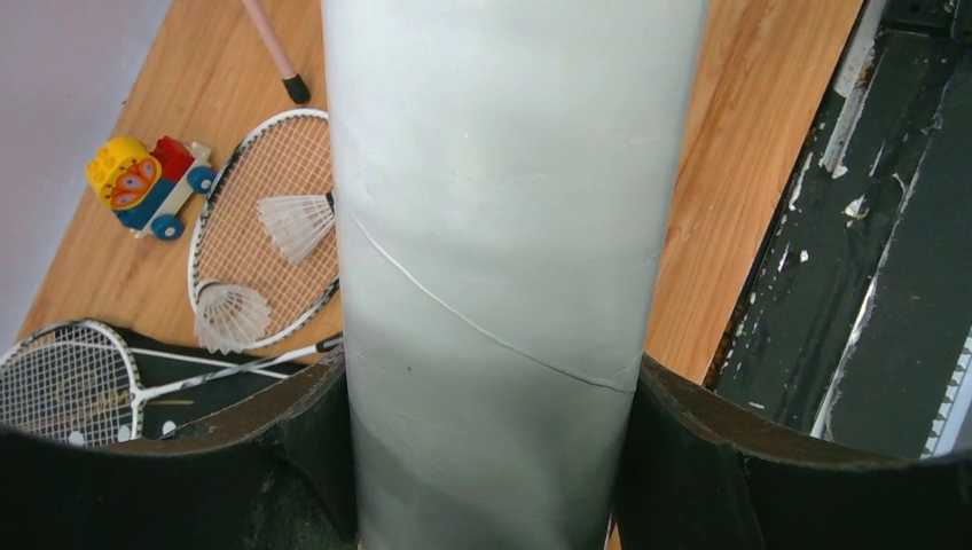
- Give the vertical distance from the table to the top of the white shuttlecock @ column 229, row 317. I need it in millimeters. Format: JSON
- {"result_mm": 46}
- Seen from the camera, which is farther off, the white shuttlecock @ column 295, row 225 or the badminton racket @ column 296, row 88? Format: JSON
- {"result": "badminton racket"}
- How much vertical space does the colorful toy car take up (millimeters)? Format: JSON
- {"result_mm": 87}
